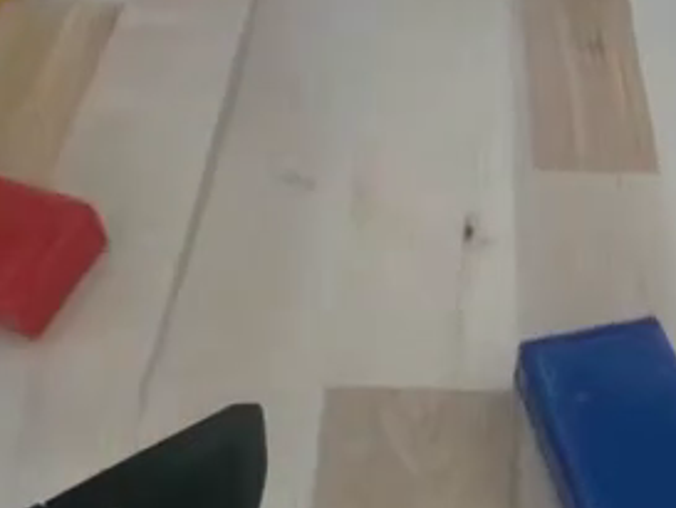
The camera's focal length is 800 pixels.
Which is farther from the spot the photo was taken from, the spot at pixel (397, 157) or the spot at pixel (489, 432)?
spot at pixel (397, 157)

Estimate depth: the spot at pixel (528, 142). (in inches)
9.5

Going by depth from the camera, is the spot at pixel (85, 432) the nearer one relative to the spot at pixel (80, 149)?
yes

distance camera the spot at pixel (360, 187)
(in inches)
9.2

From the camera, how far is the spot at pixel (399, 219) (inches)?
8.9

